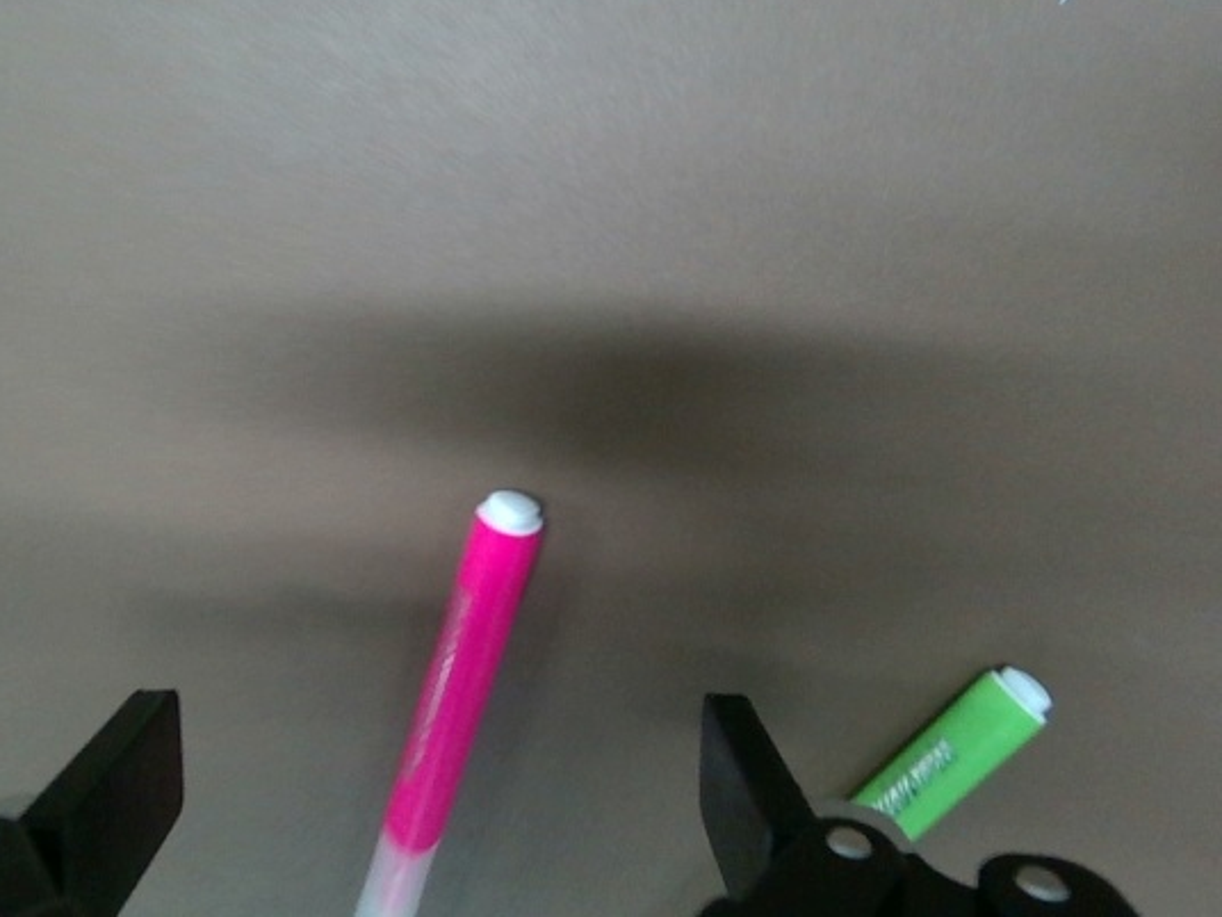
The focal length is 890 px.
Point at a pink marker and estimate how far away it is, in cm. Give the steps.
Pixel: (452, 694)
Opposite edges: (420, 698), (480, 718)
Size in the image = √((480 - 420)² + (718 - 698)²) = 63 px
True size ≈ 1.6 cm
Distance = focal length · true size / size in the image = 890 · 1.6 / 63 = 22.6 cm
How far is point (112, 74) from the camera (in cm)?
19.1
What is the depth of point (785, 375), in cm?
20.0
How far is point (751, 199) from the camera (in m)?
0.19
